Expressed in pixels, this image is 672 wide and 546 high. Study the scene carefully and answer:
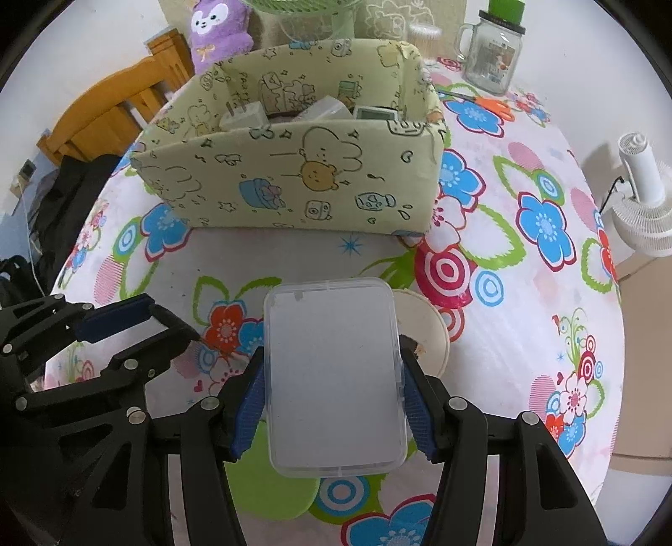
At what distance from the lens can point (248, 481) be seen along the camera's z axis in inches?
5.18

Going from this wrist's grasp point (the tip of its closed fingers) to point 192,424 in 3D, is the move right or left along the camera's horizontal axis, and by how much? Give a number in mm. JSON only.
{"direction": "left", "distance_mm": 44}

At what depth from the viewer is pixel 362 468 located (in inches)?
3.32

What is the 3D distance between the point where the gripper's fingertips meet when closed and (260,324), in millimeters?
70

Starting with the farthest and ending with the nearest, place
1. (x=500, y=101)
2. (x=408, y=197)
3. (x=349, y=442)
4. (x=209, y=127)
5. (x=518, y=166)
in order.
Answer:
1. (x=500, y=101)
2. (x=518, y=166)
3. (x=209, y=127)
4. (x=408, y=197)
5. (x=349, y=442)

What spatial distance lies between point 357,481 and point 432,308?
4.92 inches

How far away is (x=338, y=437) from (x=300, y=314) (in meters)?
0.053

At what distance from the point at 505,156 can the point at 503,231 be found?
0.362 feet

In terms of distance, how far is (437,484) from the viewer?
0.127 meters

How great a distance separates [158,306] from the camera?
13.4cm

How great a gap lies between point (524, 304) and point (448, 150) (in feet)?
0.538

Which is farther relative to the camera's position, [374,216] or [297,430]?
[374,216]

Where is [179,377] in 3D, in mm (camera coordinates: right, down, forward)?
(-120, 70, 166)

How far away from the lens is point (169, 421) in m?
0.066

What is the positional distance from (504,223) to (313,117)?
0.607 feet

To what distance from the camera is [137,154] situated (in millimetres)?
116

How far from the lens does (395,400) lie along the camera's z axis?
0.093 m

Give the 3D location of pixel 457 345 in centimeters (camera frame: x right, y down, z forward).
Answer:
(8.3, 3.9, 15.7)

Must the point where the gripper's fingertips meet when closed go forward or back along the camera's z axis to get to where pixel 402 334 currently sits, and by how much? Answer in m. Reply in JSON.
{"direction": "forward", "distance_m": 0.026}

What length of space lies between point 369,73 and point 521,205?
0.187 metres

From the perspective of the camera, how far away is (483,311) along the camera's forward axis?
0.163 meters

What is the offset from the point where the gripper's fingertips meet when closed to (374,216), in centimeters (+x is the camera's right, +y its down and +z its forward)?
(2.4, -8.1, 3.0)

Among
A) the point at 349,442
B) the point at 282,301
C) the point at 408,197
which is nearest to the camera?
the point at 349,442

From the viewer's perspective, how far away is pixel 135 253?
0.209 metres

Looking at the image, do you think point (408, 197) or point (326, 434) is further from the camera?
point (408, 197)

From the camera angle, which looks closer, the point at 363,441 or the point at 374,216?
the point at 363,441

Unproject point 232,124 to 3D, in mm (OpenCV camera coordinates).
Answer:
(-91, -145, 183)
